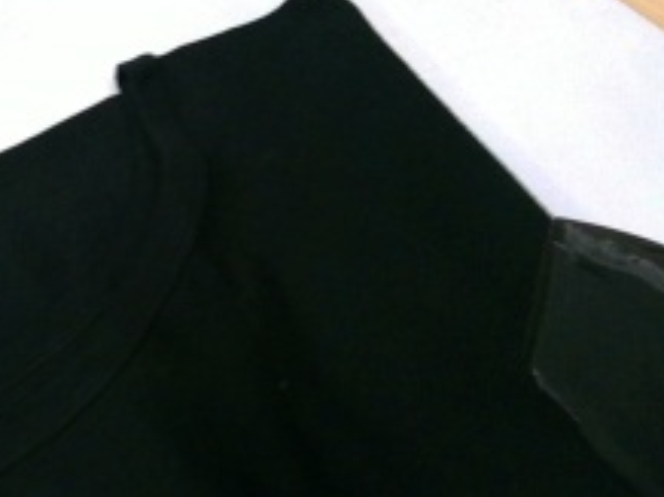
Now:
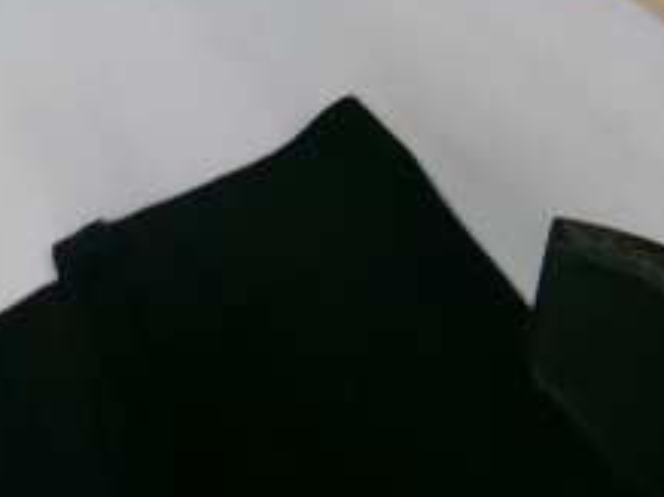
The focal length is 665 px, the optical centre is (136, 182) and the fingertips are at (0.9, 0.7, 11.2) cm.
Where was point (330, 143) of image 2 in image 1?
[304, 5]
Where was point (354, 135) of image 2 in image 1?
[321, 1]
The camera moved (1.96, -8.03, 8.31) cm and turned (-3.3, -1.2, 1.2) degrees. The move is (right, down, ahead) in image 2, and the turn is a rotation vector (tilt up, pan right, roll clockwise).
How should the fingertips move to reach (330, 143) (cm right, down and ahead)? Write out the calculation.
In image 1: (304, 5)
Lens distortion: small
With the camera's turn undone = (304, 5) rotated by (3.3, 1.2, -1.2) degrees = (318, -42)
Disparity in y = -42 − 143 = -185 px
Pixels from centre = -42 − 182 = -224 px
Depth = (focal length × move down − pixels from centre × move ahead) ÷ disparity = (665 × (-8.03) − (-224) × 8.31) ÷ (-185) = (-5339.95 − (-1861.44)) ÷ (-185) = -3478.51 ÷ (-185) = 18.8 cm
Right of the camera = (x − centre x) × depth ÷ focal length = (330 − 136) × 18.8 ÷ 665 = 5.5 cm
Down from the camera = (y − centre y) × depth ÷ focal length = (143 − 182) × 18.8 ÷ 665 = -1.1 cm
Offset = (right, down, depth) − fingertips = (5.5, -1.1, 18.8) − (0.9, 0.7, 11.2) = (4.6, -1.8, 7.6) cm
Would closing now pinch that exact spot? no
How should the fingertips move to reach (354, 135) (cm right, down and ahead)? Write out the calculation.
In image 1: (321, 1)
Lens distortion: small
With the camera's turn undone = (321, 1) rotated by (3.3, 1.2, -1.2) degrees = (335, -46)
Disparity in y = -46 − 135 = -181 px
Pixels from centre = -46 − 182 = -228 px
Depth = (focal length × move down − pixels from centre × move ahead) ÷ disparity = (665 × (-8.03) − (-228) × 8.31) ÷ (-181) = (-5339.95 − (-1894.68)) ÷ (-181) = -3445.27 ÷ (-181) = 19.0 cm
Right of the camera = (x − centre x) × depth ÷ focal length = (354 − 136) × 19.0 ÷ 665 = 6.2 cm
Down from the camera = (y − centre y) × depth ÷ focal length = (135 − 182) × 19.0 ÷ 665 = -1.3 cm
Offset = (right, down, depth) − fingertips = (6.2, -1.3, 19.0) − (0.9, 0.7, 11.2) = (5.3, -2.0, 7.8) cm
Would closing now pinch that exact spot? no
